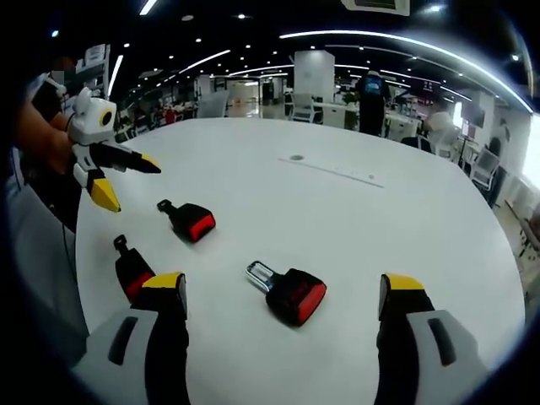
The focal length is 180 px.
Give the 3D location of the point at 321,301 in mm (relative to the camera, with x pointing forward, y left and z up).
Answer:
(165, -49, -109)

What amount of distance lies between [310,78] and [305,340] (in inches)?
224.95

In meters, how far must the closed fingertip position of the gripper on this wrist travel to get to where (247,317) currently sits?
0.07

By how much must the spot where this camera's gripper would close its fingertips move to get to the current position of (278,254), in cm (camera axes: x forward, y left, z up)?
(10.2, 0.1, -0.9)

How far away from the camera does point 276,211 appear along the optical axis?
307 millimetres

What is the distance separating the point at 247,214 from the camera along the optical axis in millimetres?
299

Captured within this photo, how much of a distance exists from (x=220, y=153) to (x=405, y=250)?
0.59 m

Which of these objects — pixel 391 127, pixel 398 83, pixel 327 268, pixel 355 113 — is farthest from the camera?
pixel 398 83

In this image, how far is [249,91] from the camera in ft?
17.98

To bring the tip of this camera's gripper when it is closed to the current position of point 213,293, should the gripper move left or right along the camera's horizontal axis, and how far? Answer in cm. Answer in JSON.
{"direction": "left", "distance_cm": 7.5}

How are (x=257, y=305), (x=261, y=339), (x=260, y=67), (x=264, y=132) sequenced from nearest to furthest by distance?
(x=261, y=339) < (x=257, y=305) < (x=264, y=132) < (x=260, y=67)

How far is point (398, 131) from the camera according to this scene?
234.3cm

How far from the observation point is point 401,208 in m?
0.30

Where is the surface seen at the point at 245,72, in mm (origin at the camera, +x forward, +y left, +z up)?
(5463, 1147, 4853)

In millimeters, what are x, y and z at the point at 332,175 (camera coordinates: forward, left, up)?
(429, -143, 61)

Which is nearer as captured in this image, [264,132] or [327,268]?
[327,268]

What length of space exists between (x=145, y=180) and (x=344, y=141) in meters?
0.80

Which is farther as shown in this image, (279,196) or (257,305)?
(279,196)

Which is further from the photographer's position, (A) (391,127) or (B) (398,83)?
(B) (398,83)

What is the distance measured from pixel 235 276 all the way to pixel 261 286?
3.4cm

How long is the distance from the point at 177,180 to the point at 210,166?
107 millimetres

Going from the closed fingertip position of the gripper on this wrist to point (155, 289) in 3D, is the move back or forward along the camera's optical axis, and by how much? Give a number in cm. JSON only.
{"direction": "back", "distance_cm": 5.4}

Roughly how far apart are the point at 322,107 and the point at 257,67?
410.6 cm

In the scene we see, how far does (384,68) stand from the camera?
3.74 m

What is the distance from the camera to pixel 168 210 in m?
0.30

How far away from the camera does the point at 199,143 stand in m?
0.75

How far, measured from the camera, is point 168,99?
494.7cm
